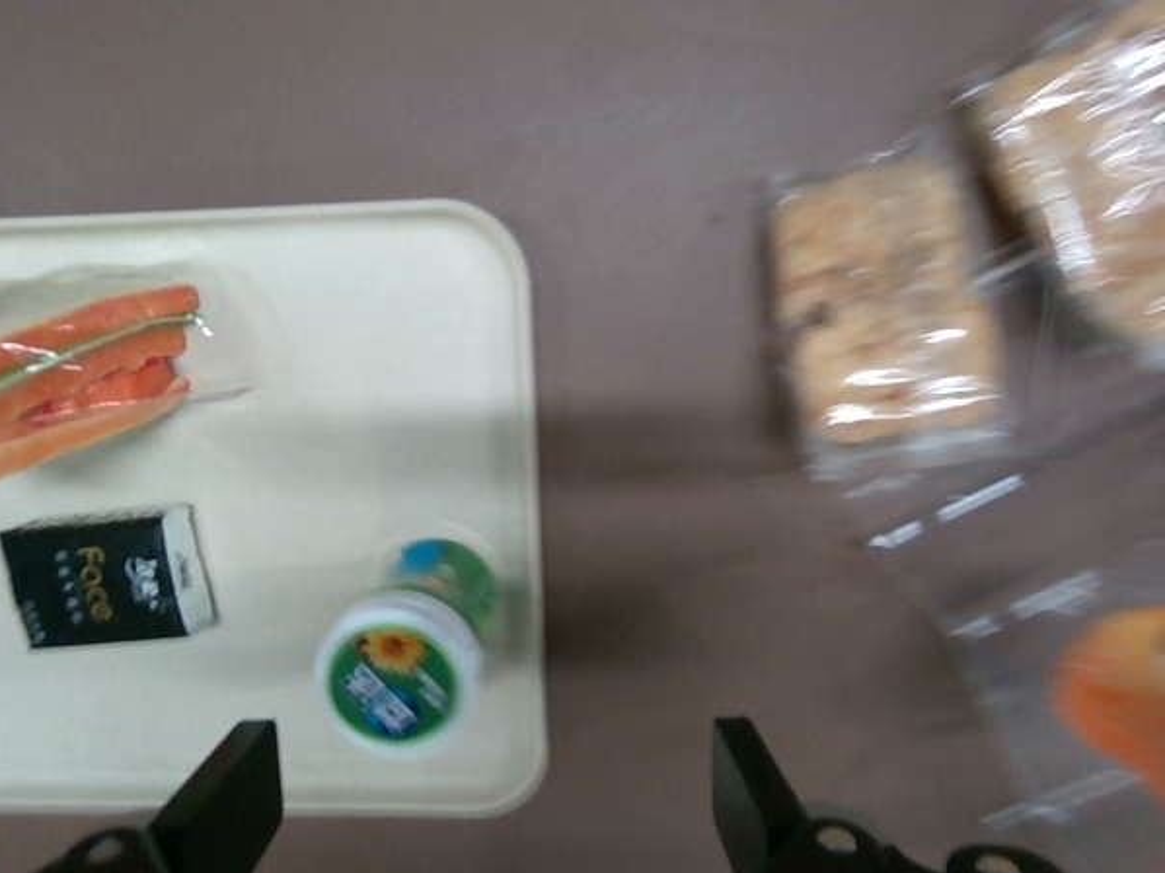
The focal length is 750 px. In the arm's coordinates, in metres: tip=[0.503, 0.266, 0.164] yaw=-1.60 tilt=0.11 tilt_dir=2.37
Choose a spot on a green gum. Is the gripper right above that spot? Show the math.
Green gum: at (406, 653)
Spot straight below the gripper: (558, 511)
Error right in the image ≈ -0.045 m
Error up in the image ≈ -0.025 m
Image right, in the arm's axes = (cos(yaw), sin(yaw)) = (cos(-1.60), sin(-1.60)) = (-0.029, -1.000)
Image up, in the arm's axes = (-sin(yaw), cos(yaw)) = (1.000, -0.029)
Move = error right · image right + error up · image up = -0.045 · (-0.029, -1.000) + (-0.025) · (1.000, -0.029) = (-0.024, 0.046) m
New position = tip + move = (0.503, 0.266) + (-0.024, 0.046) = (0.479, 0.312) m
Distance to move = √((-0.024)² + 0.046²) = 0.052 m
Lined up (within 0.02 m)? 0.052 ≥ 0.02, so no
